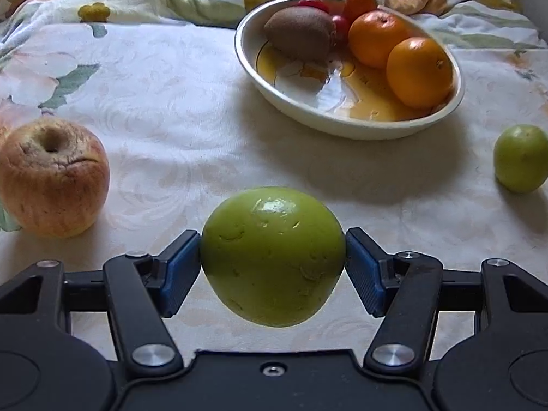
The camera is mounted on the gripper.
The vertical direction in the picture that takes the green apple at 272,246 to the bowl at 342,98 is up.
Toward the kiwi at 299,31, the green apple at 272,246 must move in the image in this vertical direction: up.
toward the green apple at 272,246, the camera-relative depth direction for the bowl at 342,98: closer
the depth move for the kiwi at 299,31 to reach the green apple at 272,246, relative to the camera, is closer
